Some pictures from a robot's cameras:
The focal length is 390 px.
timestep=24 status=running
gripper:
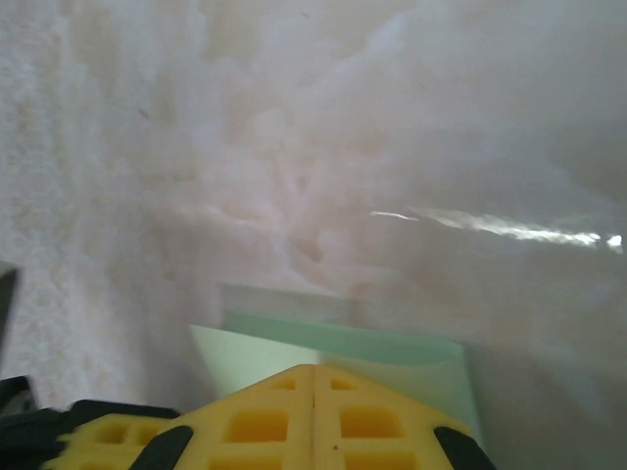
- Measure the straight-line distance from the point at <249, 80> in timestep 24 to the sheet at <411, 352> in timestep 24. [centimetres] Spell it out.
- ten centimetres
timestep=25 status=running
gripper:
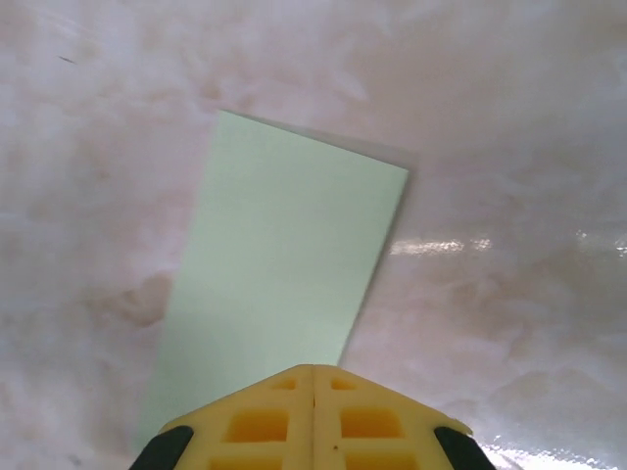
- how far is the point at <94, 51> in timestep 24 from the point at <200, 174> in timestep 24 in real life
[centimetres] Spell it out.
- thirteen centimetres
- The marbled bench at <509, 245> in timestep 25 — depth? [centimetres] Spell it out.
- twelve centimetres
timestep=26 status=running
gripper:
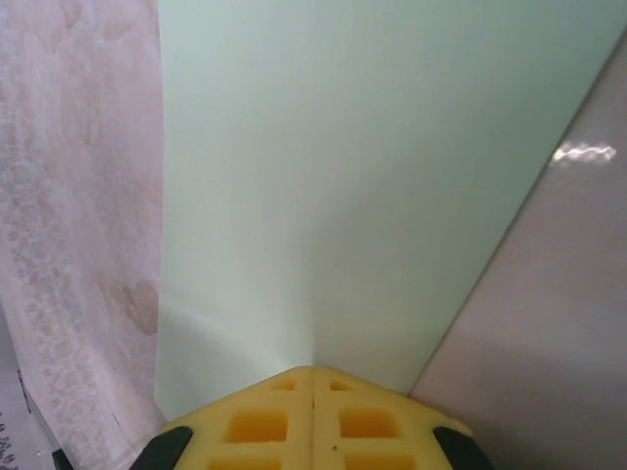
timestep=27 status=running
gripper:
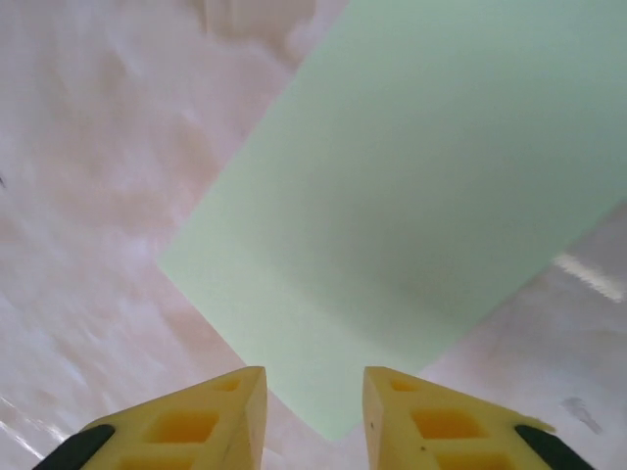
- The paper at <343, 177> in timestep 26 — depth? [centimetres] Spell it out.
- eight centimetres
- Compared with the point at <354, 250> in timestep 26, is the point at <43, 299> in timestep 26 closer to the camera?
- no
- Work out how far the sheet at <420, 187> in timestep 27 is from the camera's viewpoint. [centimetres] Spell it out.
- twelve centimetres
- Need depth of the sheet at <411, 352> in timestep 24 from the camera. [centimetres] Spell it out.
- nine centimetres
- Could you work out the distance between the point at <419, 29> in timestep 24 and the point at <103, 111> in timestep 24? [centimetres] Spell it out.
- nineteen centimetres
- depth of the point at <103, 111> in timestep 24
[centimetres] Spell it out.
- twenty-one centimetres
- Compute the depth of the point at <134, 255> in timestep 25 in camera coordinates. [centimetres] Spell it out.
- twenty centimetres
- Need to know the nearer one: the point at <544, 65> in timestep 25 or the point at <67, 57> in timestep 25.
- the point at <544, 65> in timestep 25
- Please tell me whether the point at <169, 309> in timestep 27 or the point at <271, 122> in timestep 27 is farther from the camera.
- the point at <169, 309> in timestep 27
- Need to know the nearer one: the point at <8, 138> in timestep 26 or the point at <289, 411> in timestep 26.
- the point at <289, 411> in timestep 26
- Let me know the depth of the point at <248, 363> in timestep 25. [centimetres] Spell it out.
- seventeen centimetres
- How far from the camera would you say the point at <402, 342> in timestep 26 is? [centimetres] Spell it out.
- seven centimetres
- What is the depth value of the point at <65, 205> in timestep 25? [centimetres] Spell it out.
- twenty-three centimetres
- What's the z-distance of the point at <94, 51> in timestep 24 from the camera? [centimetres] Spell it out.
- twenty-two centimetres
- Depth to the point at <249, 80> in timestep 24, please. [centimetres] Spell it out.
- thirteen centimetres
